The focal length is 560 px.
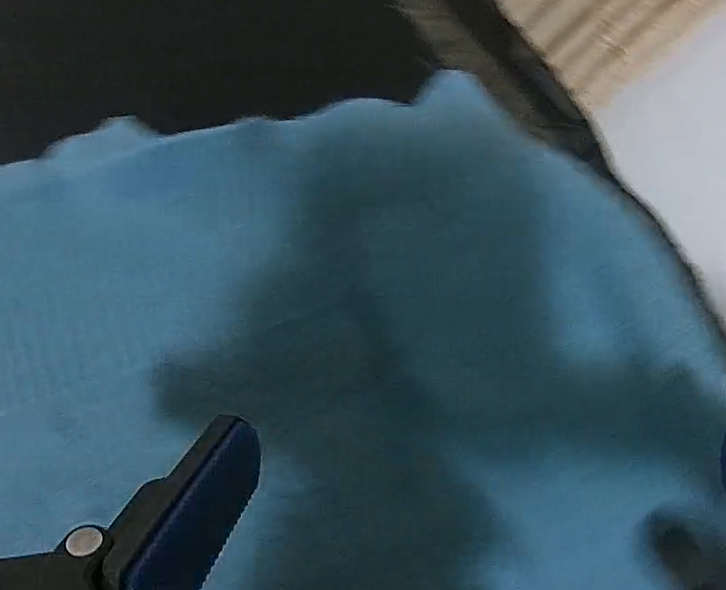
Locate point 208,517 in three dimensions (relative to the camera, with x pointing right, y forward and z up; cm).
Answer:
(-3.0, 9.6, -4.0)

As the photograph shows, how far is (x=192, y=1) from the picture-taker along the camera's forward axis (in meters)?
0.274

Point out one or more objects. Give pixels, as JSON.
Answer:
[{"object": "blue sweater", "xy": [155, 331]}]

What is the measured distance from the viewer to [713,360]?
13.5 centimetres

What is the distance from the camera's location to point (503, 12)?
37.7cm

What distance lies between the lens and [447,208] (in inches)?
6.54

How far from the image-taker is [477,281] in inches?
6.18

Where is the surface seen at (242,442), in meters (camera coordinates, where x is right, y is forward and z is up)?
(-0.026, 0.112, -0.030)

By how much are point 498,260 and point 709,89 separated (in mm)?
923

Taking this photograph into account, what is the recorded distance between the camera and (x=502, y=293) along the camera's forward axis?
155 millimetres

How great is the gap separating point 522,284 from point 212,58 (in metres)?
0.206

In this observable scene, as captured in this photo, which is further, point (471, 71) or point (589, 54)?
point (589, 54)

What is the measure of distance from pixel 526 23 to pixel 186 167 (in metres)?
1.029

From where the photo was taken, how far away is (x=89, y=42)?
0.241 meters

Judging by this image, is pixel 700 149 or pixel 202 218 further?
pixel 700 149

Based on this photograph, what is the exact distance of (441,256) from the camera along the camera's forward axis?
0.161 m

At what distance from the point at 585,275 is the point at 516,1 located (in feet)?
3.415

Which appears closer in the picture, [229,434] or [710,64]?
[229,434]
